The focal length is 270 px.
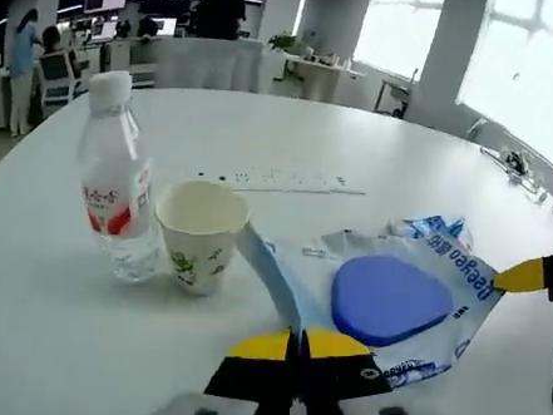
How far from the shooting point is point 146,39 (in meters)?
1.814

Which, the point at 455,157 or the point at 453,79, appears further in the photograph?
the point at 453,79

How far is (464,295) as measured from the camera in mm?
166

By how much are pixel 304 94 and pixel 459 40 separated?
242.3 cm

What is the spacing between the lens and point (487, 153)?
1.081 metres

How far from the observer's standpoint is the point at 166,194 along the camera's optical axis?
202 mm

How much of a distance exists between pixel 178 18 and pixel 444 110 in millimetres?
3212

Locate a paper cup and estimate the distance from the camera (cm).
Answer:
[202,235], 17.5 cm

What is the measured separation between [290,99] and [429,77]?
2474mm

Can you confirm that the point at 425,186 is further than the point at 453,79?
No

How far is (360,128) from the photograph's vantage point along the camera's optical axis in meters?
0.742

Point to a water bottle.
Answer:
(117, 184)

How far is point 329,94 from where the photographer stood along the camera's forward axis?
316.6 centimetres

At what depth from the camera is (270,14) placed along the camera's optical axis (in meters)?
4.462

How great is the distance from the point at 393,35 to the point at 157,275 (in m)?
4.029

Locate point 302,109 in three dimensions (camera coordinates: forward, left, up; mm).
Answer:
(790, -79, 307)

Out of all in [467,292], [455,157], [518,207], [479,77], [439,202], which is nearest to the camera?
[467,292]

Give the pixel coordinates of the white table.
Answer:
(14, 329)

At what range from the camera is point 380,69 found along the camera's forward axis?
124.11 inches

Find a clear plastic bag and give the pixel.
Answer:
(440, 260)

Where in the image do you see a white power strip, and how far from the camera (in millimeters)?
[290,181], 409 millimeters

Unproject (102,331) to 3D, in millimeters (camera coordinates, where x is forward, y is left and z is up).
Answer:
(169, 150, -102)
